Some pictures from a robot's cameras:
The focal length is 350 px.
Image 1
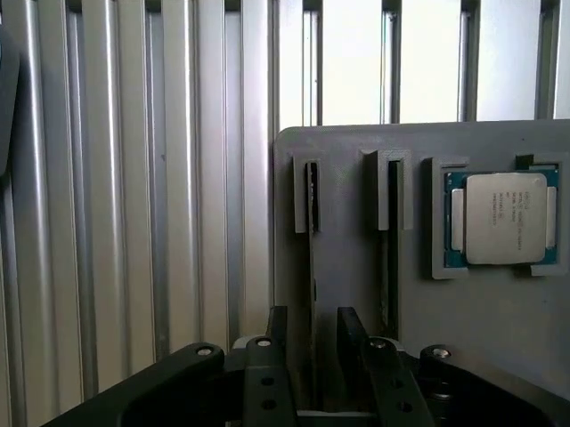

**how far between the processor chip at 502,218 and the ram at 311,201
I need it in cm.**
around 8.9cm

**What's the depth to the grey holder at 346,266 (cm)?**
around 17.7cm

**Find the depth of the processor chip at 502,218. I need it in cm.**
around 16.0cm

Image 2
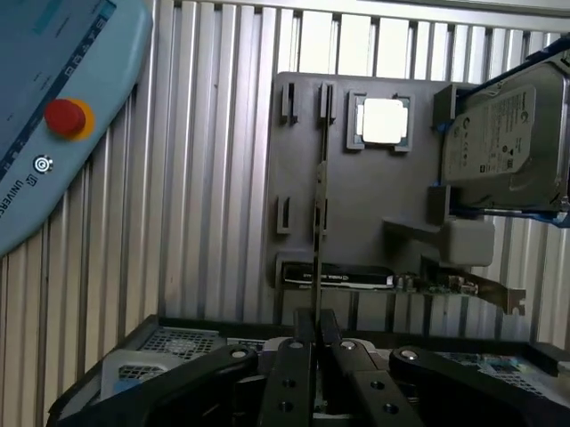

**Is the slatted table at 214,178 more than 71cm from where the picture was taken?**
nope

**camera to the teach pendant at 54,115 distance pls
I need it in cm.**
around 29.3cm

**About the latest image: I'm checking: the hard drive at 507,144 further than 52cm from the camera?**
nope

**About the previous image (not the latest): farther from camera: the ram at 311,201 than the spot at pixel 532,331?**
nope

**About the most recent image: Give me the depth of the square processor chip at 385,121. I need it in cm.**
around 33.8cm

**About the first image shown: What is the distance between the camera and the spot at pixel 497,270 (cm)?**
around 17.6cm

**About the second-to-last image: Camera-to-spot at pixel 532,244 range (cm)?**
around 16.1cm

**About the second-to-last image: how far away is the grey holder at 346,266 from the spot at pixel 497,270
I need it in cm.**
around 7.6cm

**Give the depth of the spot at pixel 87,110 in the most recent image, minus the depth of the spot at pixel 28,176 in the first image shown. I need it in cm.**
13.1cm

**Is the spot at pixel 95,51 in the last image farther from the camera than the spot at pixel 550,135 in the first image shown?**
yep

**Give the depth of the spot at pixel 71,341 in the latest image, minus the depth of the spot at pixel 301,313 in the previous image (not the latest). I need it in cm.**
17.4cm

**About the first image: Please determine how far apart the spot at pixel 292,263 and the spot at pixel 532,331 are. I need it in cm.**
around 12.8cm

